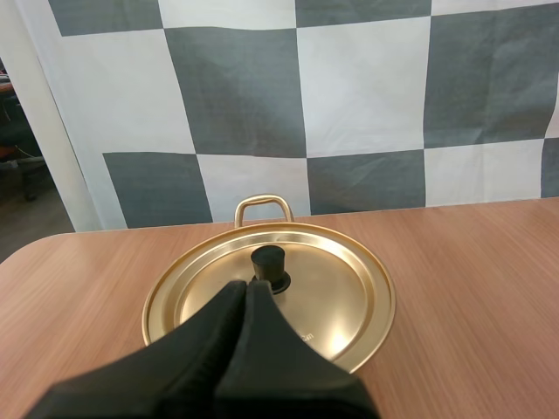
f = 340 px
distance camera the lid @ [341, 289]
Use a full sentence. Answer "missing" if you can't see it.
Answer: The distance between the camera and the lid @ [341, 289] comes out to 24.3 centimeters.
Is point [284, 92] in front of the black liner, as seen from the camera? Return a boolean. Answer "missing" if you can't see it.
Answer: missing
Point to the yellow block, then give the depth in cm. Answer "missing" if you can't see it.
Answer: missing
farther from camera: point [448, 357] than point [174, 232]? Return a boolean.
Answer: False
